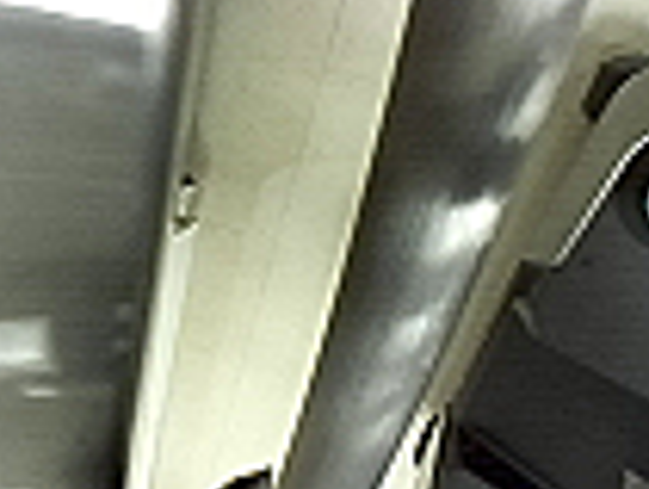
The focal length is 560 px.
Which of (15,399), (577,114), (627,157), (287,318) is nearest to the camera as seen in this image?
(15,399)

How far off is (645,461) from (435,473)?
9.02 inches

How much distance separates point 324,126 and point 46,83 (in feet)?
2.05

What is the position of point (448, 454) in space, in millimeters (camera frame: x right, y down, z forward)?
(140, 238, 625)

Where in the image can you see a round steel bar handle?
(386, 244)

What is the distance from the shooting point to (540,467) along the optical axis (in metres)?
0.59

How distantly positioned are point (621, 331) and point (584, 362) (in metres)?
0.04

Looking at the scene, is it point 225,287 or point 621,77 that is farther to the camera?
point 225,287

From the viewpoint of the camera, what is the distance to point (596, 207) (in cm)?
42.1

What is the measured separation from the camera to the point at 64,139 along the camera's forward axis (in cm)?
17.8

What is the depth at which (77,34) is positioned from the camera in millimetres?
168

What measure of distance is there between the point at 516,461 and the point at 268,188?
498 millimetres

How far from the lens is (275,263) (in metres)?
0.91

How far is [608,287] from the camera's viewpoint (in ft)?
1.44

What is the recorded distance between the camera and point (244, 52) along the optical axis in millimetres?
763

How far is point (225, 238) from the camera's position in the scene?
0.92 meters

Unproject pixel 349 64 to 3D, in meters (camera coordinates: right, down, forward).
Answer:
(0.034, -0.239, 0.740)

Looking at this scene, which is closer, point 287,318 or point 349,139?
point 349,139
